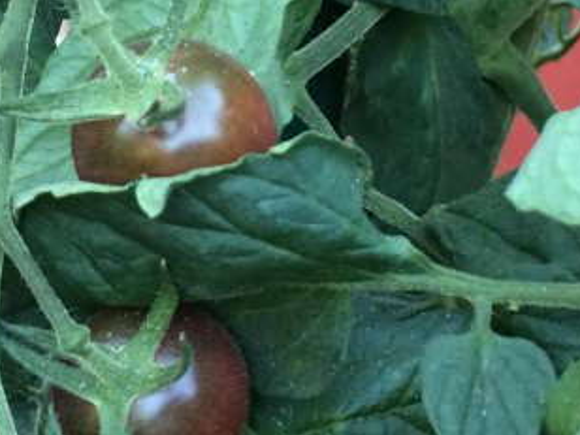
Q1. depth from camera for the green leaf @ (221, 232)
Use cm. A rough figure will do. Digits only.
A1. 31

